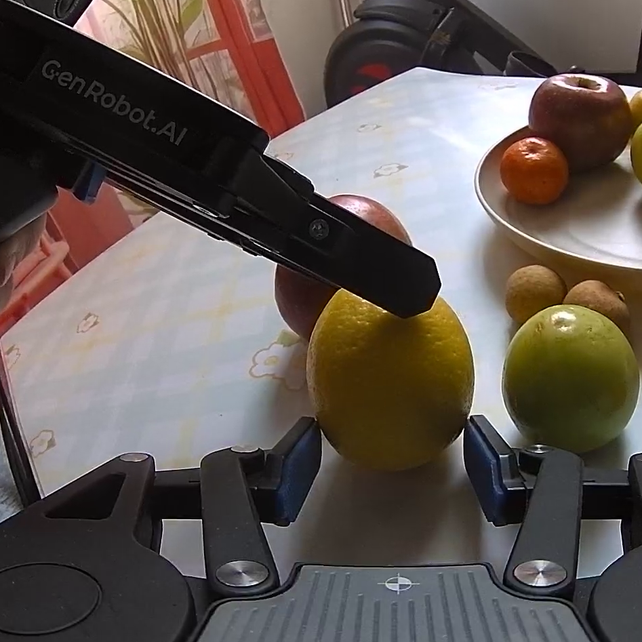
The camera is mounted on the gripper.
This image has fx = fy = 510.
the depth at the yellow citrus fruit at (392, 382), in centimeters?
12.5 cm.

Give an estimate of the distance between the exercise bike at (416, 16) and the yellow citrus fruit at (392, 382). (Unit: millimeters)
960 mm.

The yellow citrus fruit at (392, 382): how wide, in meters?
0.046 m.

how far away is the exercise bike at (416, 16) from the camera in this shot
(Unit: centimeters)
88.0 cm.

